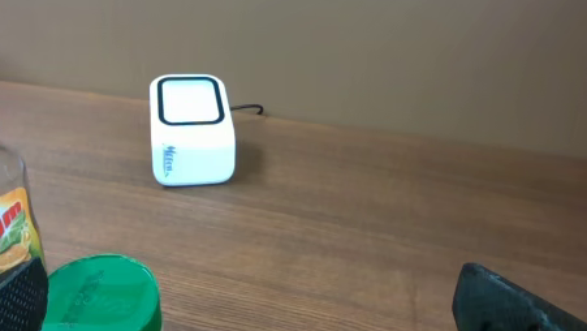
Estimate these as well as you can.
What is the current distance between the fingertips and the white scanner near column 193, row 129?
Approximately 14.2 in.

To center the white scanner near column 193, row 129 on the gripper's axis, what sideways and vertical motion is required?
2.5 in left; 4.6 in down.

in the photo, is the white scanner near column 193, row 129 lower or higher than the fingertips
Higher.

